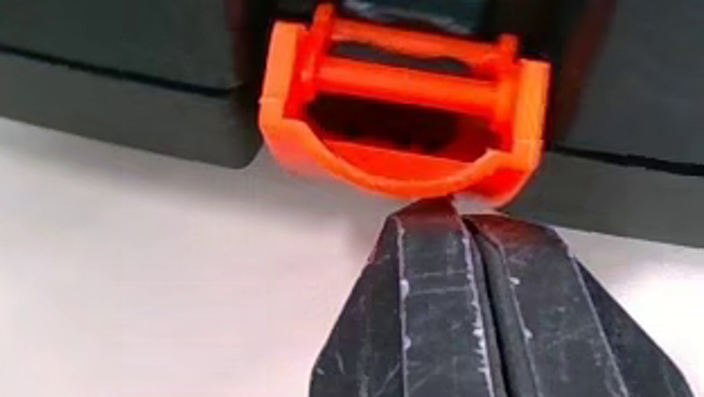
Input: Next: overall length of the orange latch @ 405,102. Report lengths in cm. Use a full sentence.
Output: At full length, the orange latch @ 405,102 measures close to 2.5 cm.
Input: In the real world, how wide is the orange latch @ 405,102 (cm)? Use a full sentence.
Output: The orange latch @ 405,102 measures 1.5 cm across.
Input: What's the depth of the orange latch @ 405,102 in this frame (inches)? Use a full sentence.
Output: Seen from the camera, the orange latch @ 405,102 lies at a depth of 3.1 in.
